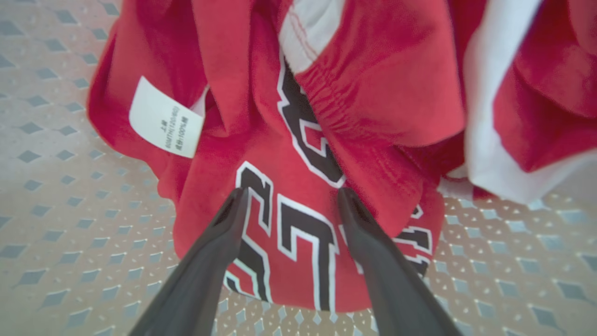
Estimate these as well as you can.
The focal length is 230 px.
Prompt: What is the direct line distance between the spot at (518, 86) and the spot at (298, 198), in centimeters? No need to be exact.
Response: 11

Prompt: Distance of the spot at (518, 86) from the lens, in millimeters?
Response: 92

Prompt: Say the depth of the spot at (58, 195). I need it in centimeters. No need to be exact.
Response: 11

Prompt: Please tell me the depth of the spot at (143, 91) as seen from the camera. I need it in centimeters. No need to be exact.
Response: 9

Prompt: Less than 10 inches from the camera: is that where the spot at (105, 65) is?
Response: yep

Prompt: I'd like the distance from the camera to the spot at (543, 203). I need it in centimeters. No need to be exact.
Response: 9

